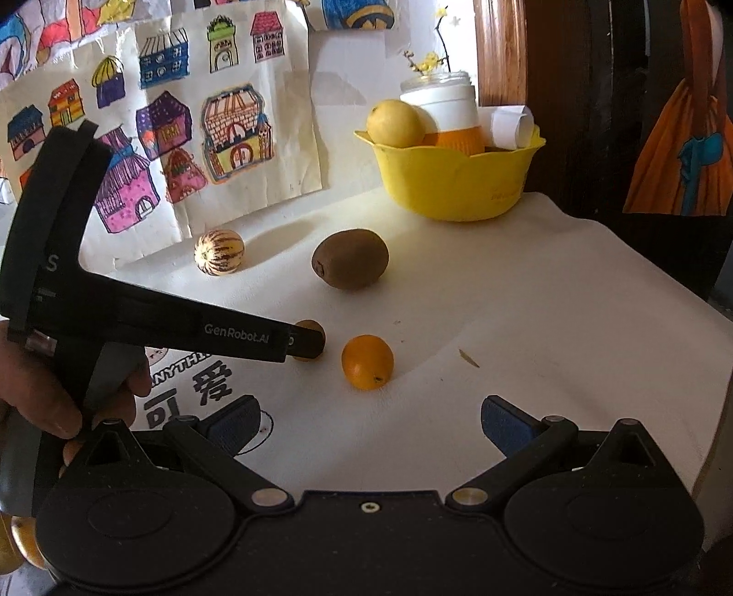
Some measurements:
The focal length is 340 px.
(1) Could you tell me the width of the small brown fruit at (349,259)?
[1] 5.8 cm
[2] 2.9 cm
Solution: [1]
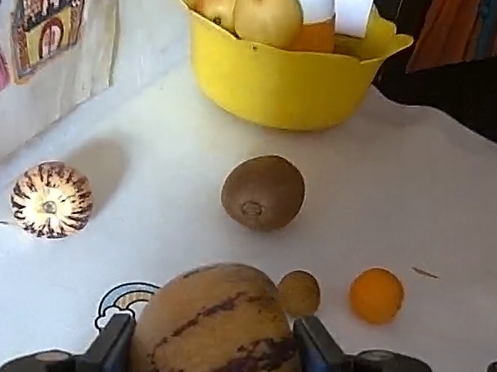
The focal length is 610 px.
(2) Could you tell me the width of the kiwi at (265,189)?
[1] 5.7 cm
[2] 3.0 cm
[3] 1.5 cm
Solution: [1]
